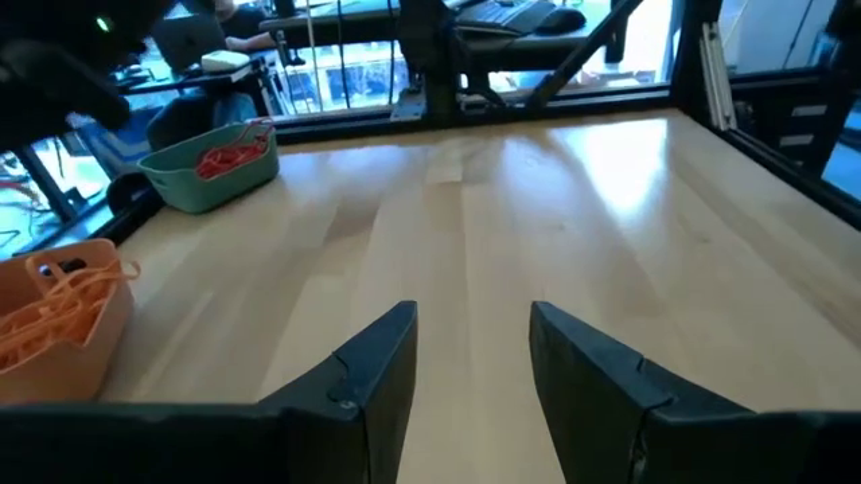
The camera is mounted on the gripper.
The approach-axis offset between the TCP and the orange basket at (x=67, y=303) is 7 in.
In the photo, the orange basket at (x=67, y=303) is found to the left of the gripper.
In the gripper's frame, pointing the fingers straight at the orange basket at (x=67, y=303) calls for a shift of 11 in left and 4 in down.
